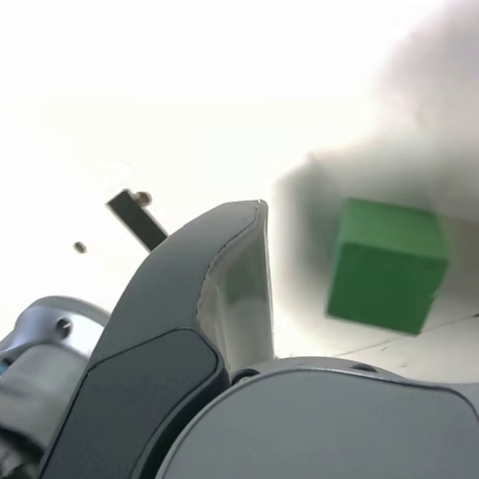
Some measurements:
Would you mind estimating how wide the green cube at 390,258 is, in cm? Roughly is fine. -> 4
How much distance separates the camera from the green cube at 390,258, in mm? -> 145
